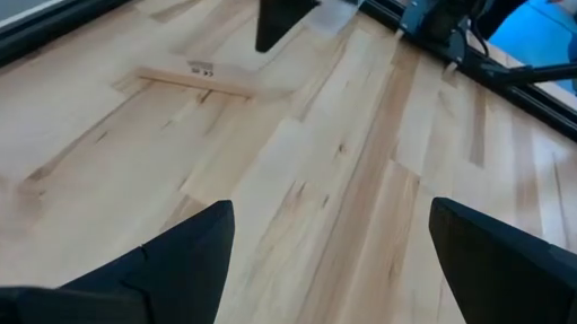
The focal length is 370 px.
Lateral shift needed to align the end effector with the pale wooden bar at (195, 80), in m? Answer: From here, 0.121m left.
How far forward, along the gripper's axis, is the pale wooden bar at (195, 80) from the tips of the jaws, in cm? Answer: Close to 29.8cm.
